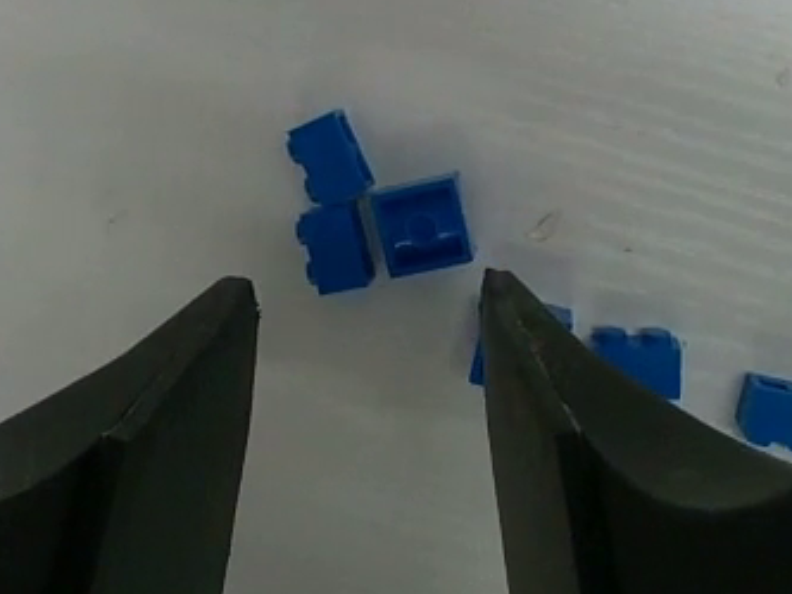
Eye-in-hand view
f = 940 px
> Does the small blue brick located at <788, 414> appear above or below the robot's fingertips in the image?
In the image, the small blue brick located at <788, 414> is below the robot's fingertips.
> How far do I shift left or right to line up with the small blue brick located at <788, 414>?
0.08 m right, approximately.
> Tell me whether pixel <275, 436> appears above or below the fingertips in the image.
Pixel <275, 436> appears below the fingertips in the image.
